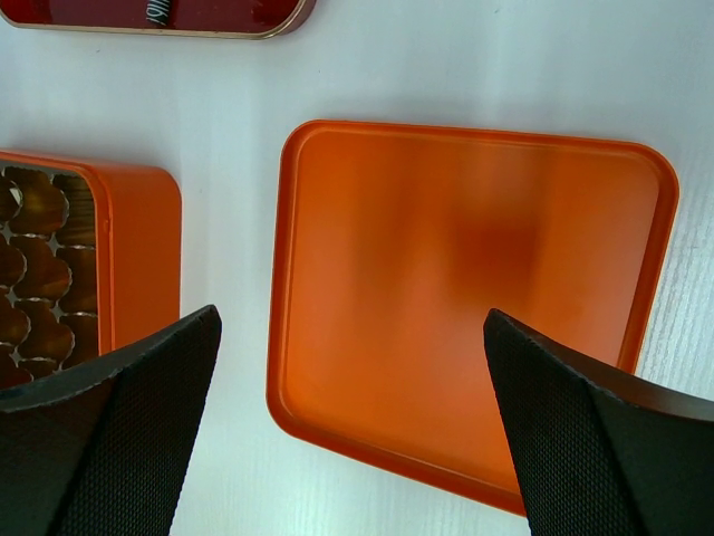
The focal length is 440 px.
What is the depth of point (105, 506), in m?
0.08
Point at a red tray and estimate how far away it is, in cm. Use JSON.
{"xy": [243, 19], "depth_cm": 23.8}
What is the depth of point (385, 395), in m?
0.25
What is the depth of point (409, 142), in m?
0.22
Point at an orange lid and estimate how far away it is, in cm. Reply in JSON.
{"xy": [415, 229], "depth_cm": 22.6}
